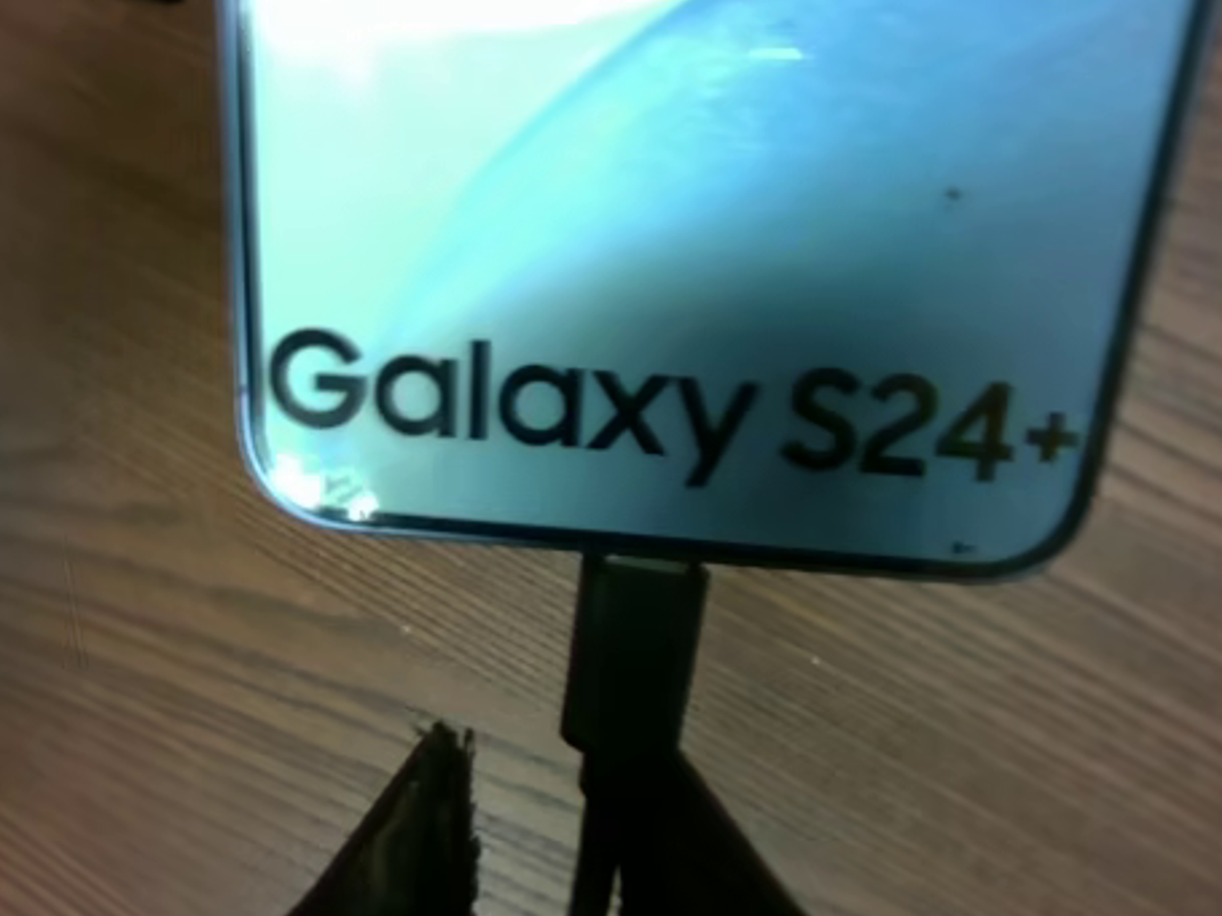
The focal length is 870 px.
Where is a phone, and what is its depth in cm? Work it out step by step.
Position in the image: (694, 240)
Edge pixels: (235, 280), (1142, 280)
Size in the image = 1142 - 235 = 907 px
True size ≈ 7.3 cm
Distance from the camera = focal length × true size / size in the image = 870 × 7.3 / 907 = 7.0 cm
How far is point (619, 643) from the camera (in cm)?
8.2
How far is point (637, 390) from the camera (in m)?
0.072
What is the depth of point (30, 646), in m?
0.282
